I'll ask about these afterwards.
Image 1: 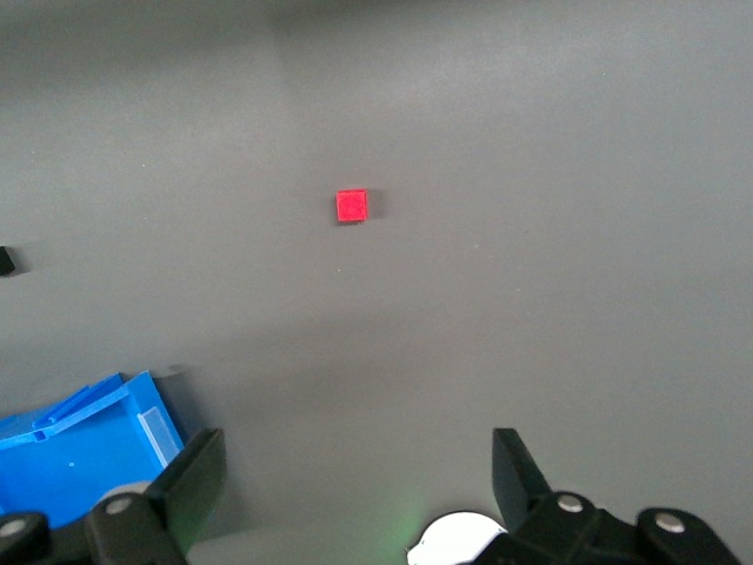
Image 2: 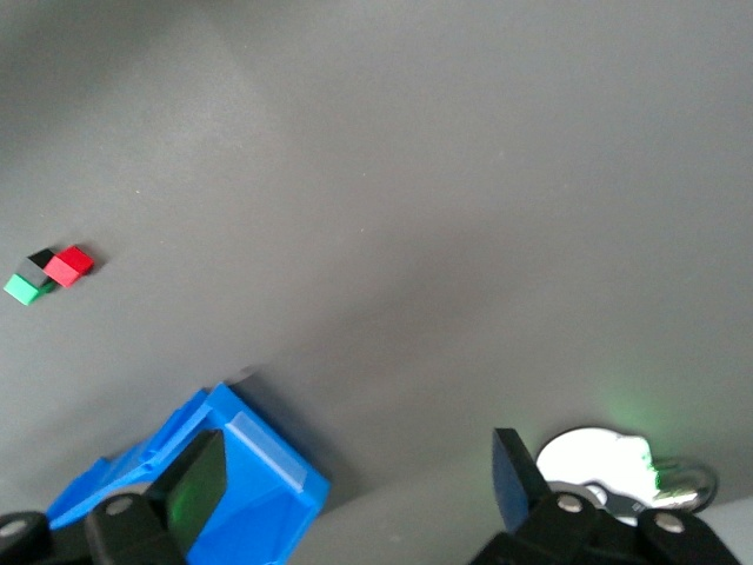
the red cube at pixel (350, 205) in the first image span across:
4.2 centimetres
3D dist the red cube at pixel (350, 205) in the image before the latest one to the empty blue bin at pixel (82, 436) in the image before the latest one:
55.8 centimetres
